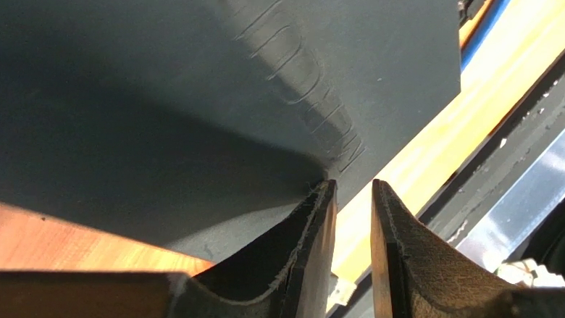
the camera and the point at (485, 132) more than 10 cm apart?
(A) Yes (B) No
(A) Yes
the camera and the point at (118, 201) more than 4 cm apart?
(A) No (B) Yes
(B) Yes
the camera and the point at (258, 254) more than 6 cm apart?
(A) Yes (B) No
(A) Yes
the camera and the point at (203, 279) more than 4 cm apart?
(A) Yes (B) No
(A) Yes
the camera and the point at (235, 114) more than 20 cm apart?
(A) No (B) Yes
(A) No
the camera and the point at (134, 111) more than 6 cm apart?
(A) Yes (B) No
(A) Yes
